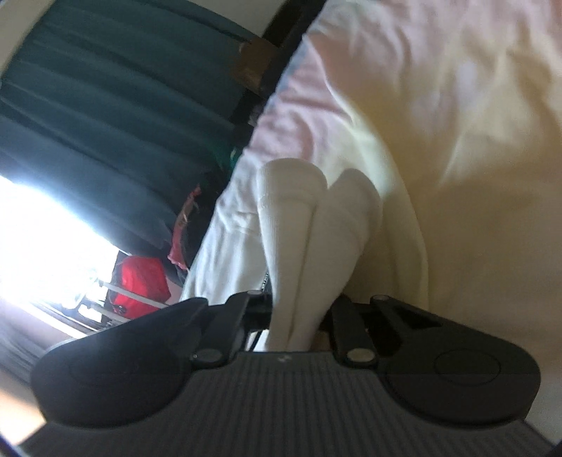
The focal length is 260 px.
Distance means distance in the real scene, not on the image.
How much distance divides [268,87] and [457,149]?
90.8 cm

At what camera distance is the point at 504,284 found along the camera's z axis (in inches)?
3.10

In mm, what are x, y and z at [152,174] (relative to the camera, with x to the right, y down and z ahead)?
(-748, -256, 1317)

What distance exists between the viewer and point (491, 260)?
89mm

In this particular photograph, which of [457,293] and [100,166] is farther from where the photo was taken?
[100,166]

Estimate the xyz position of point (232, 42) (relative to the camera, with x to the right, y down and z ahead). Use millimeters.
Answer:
(-353, -1165, 1405)

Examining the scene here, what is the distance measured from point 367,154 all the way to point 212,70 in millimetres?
1572

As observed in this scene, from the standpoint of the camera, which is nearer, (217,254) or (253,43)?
(217,254)

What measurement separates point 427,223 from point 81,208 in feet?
5.326

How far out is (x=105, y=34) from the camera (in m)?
1.055

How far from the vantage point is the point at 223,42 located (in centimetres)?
138.3

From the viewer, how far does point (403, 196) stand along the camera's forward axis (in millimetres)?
141

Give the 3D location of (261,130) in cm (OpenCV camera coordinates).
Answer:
(-4.5, -16.5, 46.3)

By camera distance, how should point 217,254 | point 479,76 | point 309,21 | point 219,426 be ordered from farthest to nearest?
point 309,21
point 217,254
point 479,76
point 219,426

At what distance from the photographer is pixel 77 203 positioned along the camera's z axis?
3.769ft

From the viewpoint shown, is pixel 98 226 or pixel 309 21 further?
pixel 98 226

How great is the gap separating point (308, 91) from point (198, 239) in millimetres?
760

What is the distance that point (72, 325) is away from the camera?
4.237ft

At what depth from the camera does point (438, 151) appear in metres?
0.139

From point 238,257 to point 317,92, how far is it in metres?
0.237

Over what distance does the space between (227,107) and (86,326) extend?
179.7 centimetres

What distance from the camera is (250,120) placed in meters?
1.360

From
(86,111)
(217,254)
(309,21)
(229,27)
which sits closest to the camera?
(217,254)
